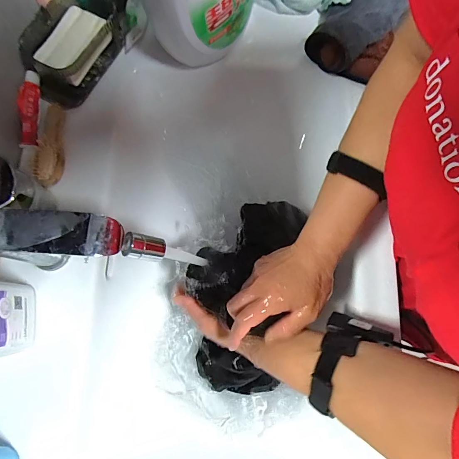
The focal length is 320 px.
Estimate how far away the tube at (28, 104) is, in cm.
45.4
